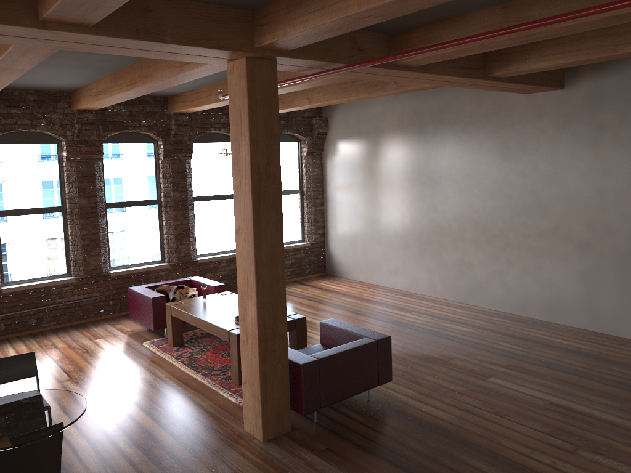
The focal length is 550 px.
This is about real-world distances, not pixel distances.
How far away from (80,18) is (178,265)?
20.8 ft

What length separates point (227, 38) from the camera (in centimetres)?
392

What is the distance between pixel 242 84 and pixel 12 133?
4.94 meters

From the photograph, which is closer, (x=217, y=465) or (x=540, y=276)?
(x=217, y=465)

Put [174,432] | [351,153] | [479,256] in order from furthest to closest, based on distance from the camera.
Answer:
[351,153], [479,256], [174,432]

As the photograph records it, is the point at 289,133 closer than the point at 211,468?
No

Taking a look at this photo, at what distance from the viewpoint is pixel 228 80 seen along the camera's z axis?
439 centimetres

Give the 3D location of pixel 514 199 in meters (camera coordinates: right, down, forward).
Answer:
(2.79, -0.17, 7.65)

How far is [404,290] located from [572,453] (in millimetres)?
5343

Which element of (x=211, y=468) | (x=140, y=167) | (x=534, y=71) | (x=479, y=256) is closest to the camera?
(x=211, y=468)

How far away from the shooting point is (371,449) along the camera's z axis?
14.0 feet

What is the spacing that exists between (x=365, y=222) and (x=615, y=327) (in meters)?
4.51

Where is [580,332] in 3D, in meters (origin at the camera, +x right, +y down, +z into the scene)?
(3.34, 1.54, 6.90)

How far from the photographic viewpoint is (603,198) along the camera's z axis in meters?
6.72

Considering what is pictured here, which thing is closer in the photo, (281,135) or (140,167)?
(140,167)

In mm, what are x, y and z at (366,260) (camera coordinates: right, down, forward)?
(953, 918, 10109)

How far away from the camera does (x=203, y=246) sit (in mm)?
9501

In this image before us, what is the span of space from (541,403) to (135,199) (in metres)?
6.51

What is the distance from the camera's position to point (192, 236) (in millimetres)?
9221

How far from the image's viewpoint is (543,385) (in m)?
5.35

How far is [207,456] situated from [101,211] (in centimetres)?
504

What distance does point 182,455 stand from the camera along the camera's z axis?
169 inches

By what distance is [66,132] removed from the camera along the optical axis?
308 inches
